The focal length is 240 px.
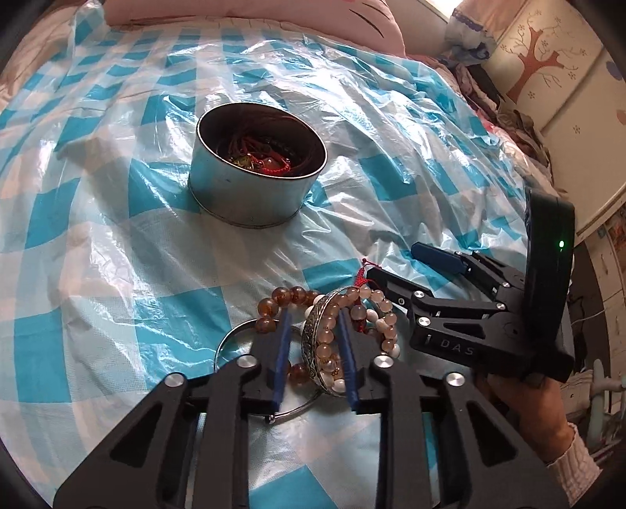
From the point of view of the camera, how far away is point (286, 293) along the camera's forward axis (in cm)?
14.2

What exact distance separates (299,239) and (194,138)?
133mm

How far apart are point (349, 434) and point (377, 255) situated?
137 mm

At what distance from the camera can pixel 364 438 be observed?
0.10 m

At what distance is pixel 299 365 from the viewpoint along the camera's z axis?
0.12m

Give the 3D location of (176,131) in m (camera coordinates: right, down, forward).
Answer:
(-0.122, -0.112, 0.173)

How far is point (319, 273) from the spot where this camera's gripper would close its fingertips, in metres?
0.04

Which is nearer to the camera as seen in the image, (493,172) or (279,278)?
(279,278)

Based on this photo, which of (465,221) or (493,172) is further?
(493,172)

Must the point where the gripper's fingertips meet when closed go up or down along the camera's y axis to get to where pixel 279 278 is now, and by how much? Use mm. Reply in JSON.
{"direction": "up", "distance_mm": 20}

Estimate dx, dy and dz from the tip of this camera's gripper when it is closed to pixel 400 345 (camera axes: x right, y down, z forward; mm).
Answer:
(60, 26, 15)

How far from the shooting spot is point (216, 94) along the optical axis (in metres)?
0.21

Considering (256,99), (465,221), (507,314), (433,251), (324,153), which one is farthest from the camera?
(465,221)

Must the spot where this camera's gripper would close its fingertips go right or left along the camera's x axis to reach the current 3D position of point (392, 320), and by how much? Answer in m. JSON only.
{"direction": "right", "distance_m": 0.049}

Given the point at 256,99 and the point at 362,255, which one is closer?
the point at 362,255

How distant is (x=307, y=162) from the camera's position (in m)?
0.18

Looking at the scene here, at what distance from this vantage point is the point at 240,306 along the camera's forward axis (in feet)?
0.43

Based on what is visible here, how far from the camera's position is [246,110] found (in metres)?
0.17

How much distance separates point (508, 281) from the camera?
0.479ft

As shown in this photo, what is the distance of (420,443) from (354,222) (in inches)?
6.99

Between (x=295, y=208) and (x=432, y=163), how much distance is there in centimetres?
22.9

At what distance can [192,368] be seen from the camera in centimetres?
9.9

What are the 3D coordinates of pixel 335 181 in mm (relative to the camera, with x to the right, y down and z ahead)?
(23, -70, 221)

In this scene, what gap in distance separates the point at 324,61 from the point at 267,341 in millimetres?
574

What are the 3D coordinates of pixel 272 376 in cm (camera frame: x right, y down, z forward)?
(-1.3, 4.1, 7.4)

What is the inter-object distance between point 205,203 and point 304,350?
11.5 cm

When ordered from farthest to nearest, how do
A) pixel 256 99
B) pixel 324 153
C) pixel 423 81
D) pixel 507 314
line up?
1. pixel 423 81
2. pixel 256 99
3. pixel 324 153
4. pixel 507 314
